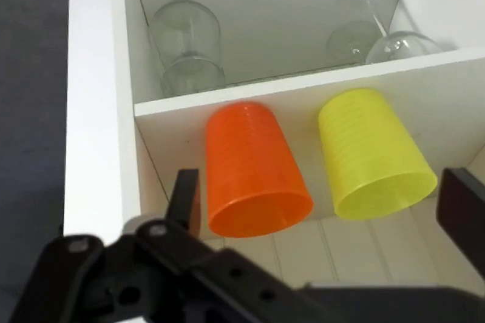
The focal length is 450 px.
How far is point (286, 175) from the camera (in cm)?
31.3
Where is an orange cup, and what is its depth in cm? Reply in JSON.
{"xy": [249, 168], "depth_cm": 30.9}
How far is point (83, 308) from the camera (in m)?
0.091
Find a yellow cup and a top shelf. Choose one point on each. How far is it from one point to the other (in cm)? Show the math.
Yellow cup: pixel (373, 149), depth: about 32.6 cm
Top shelf: pixel (470, 101), depth: about 40.9 cm
Offset across the image: about 12.2 cm
Depth offset = 40.9 - 32.6 = 8.3 cm
Total distance = sqrt(offset across the image^2 + depth offset^2) = sqrt(12.2^2 + 8.3^2) = 14.8 cm
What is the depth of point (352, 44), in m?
0.687
